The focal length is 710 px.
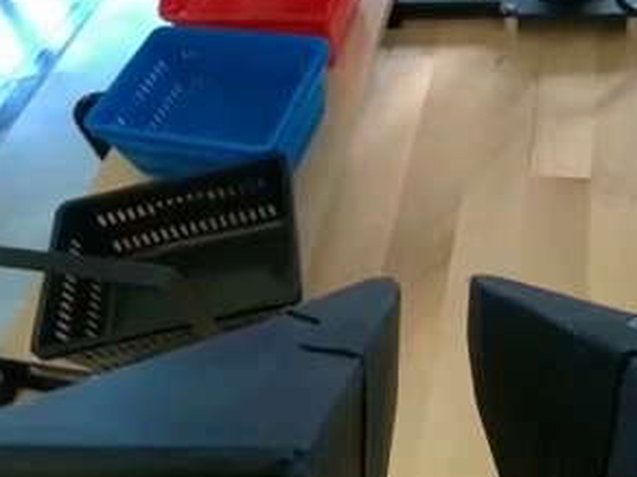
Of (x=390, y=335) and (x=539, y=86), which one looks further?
(x=539, y=86)

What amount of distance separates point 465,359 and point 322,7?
1.090ft

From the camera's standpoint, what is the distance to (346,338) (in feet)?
0.239

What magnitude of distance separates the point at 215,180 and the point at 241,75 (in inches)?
5.80

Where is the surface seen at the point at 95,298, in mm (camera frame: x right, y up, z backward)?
(-146, -39, -480)

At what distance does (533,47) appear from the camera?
62.0 centimetres

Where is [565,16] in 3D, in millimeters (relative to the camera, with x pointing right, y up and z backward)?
(221, 199, -607)

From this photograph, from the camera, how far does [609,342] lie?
0.066 metres

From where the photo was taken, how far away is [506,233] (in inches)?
19.85

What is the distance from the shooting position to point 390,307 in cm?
9.4

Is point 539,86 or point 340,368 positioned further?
point 539,86

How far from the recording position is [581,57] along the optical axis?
59.6 centimetres

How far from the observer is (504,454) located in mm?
88

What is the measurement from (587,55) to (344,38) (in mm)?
216

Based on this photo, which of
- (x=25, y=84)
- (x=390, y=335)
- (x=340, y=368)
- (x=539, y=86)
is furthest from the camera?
(x=25, y=84)

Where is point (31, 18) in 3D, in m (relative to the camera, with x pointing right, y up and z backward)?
(-0.963, 0.743, -2.397)

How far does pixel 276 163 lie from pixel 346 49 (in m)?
0.210

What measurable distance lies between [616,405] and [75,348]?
16.12 inches

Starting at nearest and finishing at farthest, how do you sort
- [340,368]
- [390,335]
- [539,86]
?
[340,368], [390,335], [539,86]

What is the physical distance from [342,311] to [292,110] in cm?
42.5

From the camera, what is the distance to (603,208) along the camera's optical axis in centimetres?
49.6

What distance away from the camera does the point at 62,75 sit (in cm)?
213.4

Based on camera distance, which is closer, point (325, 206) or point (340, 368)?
point (340, 368)
